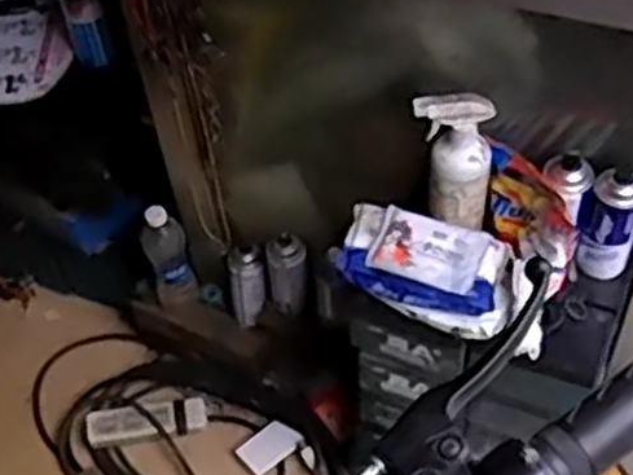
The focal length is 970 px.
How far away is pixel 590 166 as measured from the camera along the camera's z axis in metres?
1.104

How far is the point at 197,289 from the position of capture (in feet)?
5.385

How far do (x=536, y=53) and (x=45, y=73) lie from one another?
2.507ft

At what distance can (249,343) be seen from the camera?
1621mm

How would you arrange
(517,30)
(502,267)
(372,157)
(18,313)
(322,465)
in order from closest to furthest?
(517,30)
(502,267)
(372,157)
(322,465)
(18,313)

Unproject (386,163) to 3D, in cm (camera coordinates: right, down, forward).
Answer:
(9.6, -10.1, 133.5)

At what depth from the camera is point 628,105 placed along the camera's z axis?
1.056 m

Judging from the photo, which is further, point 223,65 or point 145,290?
point 145,290

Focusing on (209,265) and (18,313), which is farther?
(18,313)

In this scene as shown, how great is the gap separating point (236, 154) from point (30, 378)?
0.645m

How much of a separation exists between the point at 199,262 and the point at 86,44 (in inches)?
15.93

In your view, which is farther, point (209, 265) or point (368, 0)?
point (209, 265)

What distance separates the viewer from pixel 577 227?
112.3 centimetres

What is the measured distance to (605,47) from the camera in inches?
39.84

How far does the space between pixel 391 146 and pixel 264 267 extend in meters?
0.327

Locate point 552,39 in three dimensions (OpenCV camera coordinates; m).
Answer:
(0.252, -0.212, 1.037)

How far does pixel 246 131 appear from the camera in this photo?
134.0cm

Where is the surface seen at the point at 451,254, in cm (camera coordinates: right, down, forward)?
(15.9, 2.0, 114.5)

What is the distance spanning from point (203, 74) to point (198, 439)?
25.47 inches

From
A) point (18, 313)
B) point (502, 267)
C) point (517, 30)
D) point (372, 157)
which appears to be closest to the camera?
point (517, 30)

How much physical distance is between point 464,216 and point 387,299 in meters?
0.139

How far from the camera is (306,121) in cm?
130.6

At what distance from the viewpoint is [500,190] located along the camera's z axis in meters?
1.176
